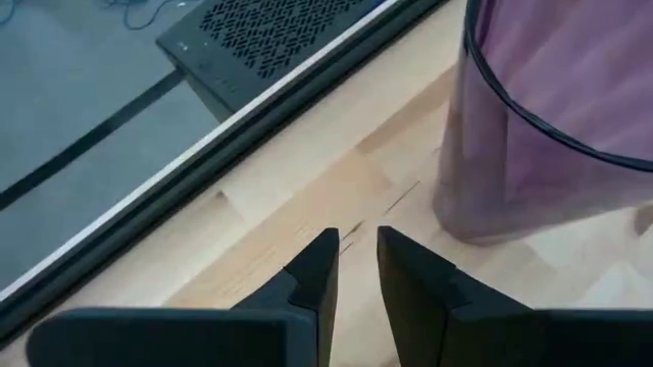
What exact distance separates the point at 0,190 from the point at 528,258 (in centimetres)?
165.6

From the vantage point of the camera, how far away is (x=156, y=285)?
0.240 metres

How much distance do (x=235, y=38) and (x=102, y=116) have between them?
1.044 meters

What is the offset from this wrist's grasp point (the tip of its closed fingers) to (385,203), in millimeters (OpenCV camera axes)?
(30, -7, 130)

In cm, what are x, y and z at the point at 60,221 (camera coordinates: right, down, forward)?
(-91.8, 11.8, 111.7)

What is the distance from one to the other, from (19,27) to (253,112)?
1985 millimetres

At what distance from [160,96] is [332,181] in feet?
4.112

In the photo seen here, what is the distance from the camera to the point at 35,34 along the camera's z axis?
1.494m

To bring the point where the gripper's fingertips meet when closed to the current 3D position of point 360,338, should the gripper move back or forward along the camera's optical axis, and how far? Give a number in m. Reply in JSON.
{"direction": "forward", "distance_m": 0.100}

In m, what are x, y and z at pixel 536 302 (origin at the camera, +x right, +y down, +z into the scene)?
(0.129, 0.072, 0.204)

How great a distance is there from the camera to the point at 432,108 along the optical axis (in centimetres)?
26.2

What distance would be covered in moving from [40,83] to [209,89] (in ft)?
4.585

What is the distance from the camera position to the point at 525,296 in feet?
0.676

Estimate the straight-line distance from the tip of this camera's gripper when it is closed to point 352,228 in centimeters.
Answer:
12.7

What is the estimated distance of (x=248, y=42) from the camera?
511 millimetres

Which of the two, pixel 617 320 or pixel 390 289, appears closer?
pixel 617 320

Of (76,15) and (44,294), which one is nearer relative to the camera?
(44,294)

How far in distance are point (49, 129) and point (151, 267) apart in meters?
1.435

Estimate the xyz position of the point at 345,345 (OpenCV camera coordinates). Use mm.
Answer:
(10, 101, 210)

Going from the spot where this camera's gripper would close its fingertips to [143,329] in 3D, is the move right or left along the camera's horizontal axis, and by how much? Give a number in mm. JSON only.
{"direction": "left", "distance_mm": 29}

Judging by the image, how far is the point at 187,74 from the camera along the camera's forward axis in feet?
1.701

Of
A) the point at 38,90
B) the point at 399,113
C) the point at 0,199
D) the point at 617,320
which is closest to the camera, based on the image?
the point at 617,320

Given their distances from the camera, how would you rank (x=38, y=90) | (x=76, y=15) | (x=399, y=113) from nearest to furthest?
(x=399, y=113)
(x=38, y=90)
(x=76, y=15)

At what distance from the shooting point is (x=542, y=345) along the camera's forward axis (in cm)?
3.5

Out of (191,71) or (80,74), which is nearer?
(191,71)

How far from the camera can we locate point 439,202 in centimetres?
22.0

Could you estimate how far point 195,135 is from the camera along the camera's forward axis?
3.863 feet
